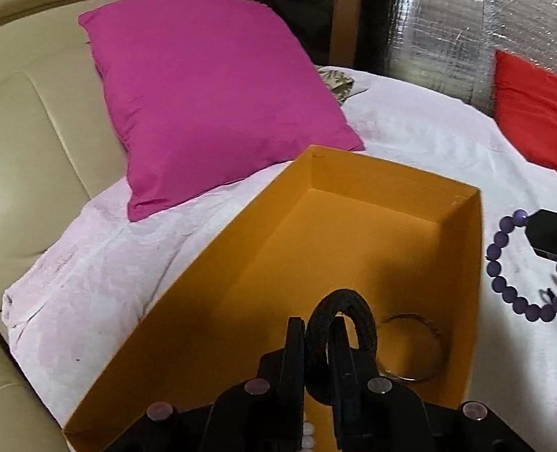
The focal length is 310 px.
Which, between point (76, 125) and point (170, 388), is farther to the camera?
point (76, 125)

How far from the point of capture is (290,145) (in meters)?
0.42

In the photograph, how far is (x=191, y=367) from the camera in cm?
21.0

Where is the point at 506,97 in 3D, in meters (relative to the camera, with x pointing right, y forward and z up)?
(0.665, 0.691, 0.405)

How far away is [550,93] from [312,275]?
990mm

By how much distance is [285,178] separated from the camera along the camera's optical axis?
1.022ft

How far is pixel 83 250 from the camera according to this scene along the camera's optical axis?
31.5 centimetres

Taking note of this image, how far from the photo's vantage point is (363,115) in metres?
0.59

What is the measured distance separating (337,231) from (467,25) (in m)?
0.96

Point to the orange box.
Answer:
(413, 223)

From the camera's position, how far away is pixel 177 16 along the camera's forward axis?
36.7cm

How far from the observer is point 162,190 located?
351mm

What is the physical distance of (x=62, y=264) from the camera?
301 mm

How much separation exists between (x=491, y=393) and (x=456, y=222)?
0.618 feet

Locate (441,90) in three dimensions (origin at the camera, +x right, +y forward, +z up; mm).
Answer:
(558, 913, 491)

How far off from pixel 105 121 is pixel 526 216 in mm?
468

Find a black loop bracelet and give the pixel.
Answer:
[345, 319]

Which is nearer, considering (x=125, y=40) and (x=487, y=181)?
(x=125, y=40)

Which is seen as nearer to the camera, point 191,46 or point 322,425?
point 322,425
